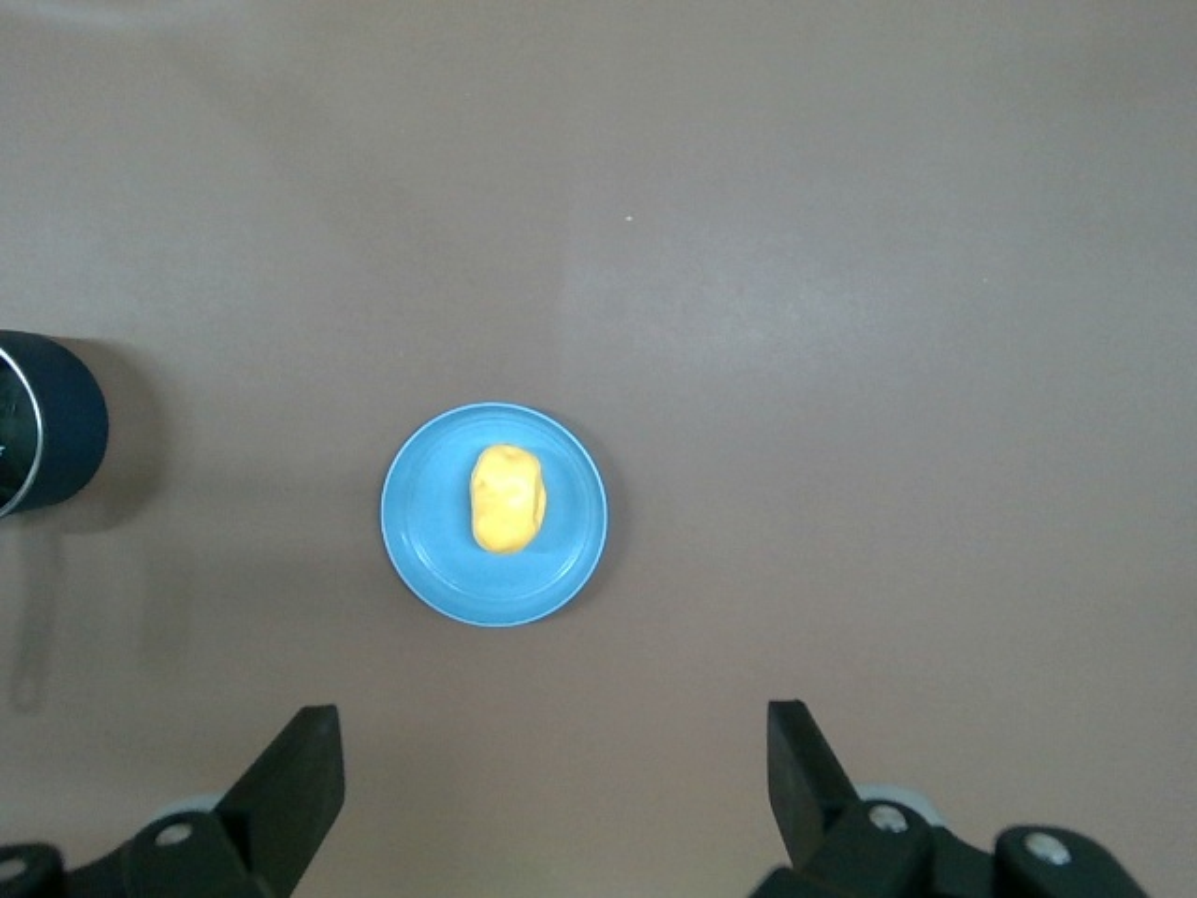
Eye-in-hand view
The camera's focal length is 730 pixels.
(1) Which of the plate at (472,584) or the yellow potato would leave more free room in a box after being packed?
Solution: the yellow potato
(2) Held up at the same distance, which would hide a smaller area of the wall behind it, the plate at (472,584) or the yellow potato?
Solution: the yellow potato
